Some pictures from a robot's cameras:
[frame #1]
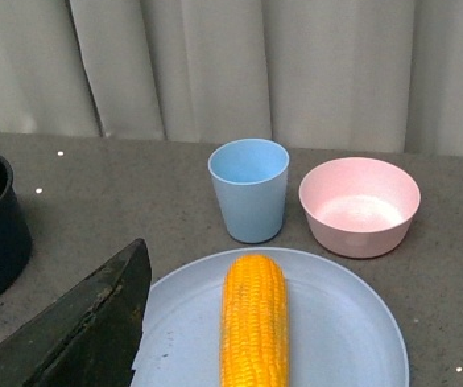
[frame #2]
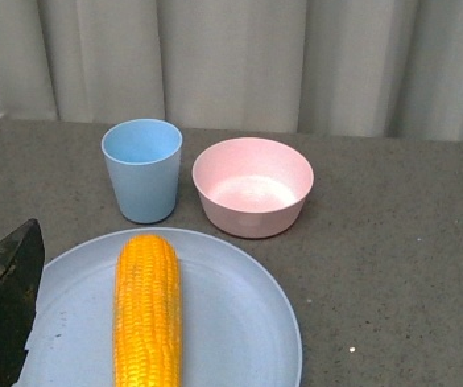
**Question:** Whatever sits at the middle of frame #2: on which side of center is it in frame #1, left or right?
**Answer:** right

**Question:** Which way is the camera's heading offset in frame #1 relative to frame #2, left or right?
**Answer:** left

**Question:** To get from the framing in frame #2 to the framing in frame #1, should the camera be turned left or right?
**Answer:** left

